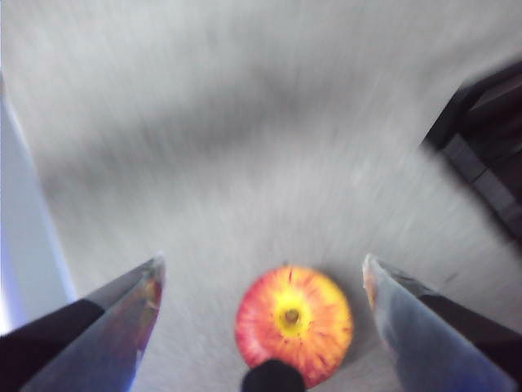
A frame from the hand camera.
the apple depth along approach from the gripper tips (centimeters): 5.1
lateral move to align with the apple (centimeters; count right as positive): +1.5
